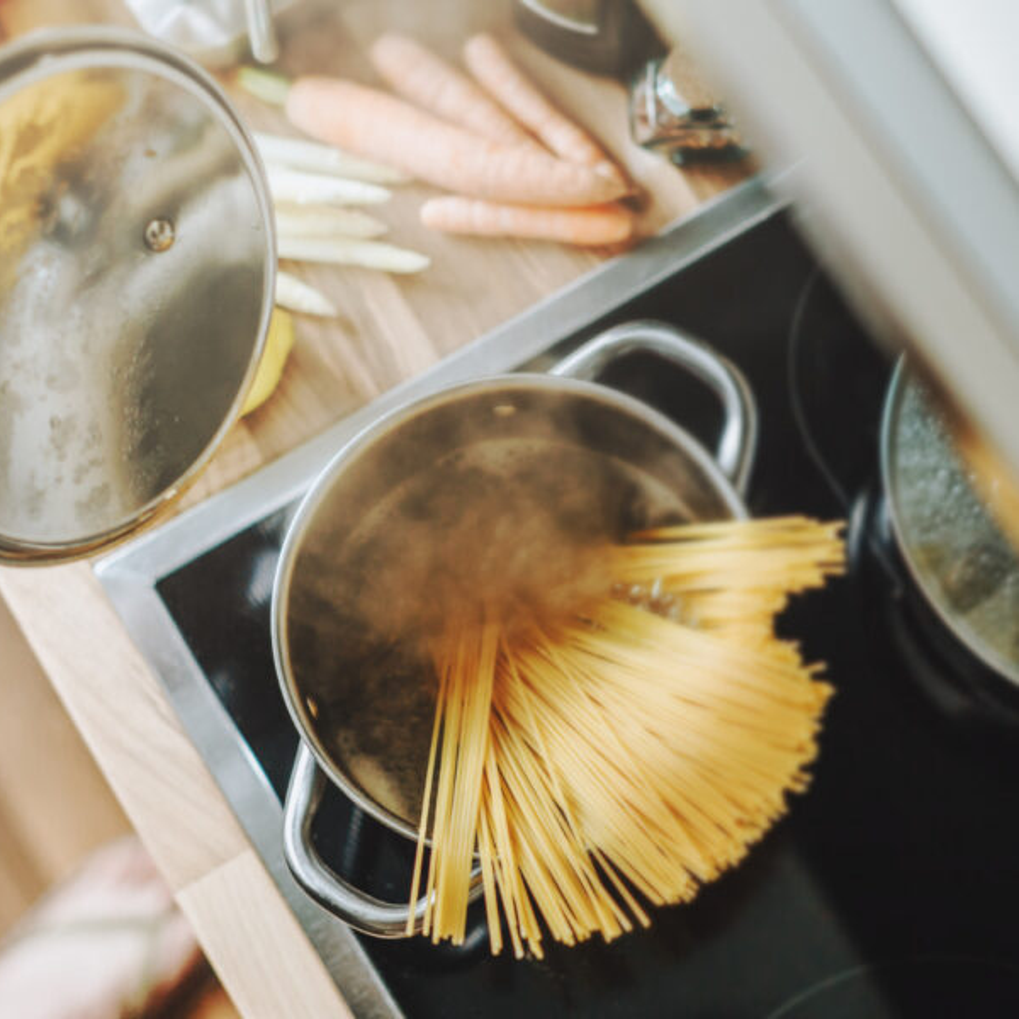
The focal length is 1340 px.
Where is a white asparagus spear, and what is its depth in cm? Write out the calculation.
Location: (323, 160)
Endpoints: (255, 143), (410, 179)
Span in the image = √((410 - 255)² + (179 - 143)²) = 159 px
Actual span ≈ 9.1 cm
Distance from the camera = focal length × actual span / span in the image = 1340 × 9.1 / 159 = 76.7 cm
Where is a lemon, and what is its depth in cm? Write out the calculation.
Location: (270, 359)
Endpoints: (243, 416), (287, 311)
Span in the image = √((287 - 243)² + (416 - 311)²) = 114 px
Actual span ≈ 6.3 cm
Distance from the camera = focal length × actual span / span in the image = 1340 × 6.3 / 114 = 74.1 cm
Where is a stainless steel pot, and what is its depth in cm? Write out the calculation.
Location: (456, 547)
Endpoints: (287, 863), (669, 328)
Span in the image = √((669 - 287)² + (863 - 328)²) = 657 px
Actual span ≈ 31.5 cm
Distance from the camera = focal length × actual span / span in the image = 1340 × 31.5 / 657 = 64.2 cm
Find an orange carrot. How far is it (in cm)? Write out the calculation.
Location: (439, 146)
Endpoints: (286, 99), (622, 194)
Span in the image = √((622 - 286)² + (194 - 99)²) = 349 px
Actual span ≈ 20.1 cm
Distance from the camera = focal length × actual span / span in the image = 1340 × 20.1 / 349 = 77.2 cm
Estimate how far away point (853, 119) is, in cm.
39.4
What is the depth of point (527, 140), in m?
0.783
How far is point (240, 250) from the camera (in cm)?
57.5
